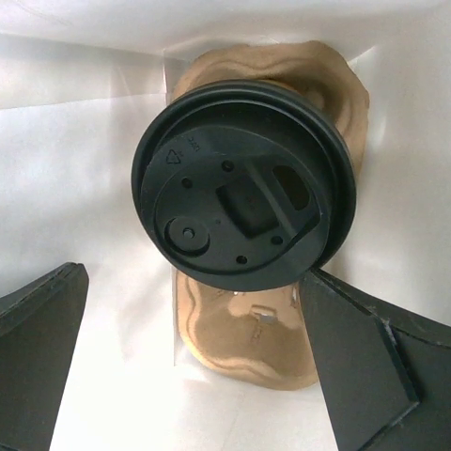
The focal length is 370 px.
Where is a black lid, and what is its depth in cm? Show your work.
Pixel: (242, 178)
Edges: (187, 94), (300, 273)
Size in pixels = sqrt((300 - 187)^2 + (273 - 94)^2) = 212 px
True size ≈ 7.6 cm
Distance = focal length * true size / size in pixels = 370 * 7.6 / 212 = 13.3 cm
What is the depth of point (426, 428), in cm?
7.1
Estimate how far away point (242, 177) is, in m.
0.122
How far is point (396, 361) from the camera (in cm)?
7.8
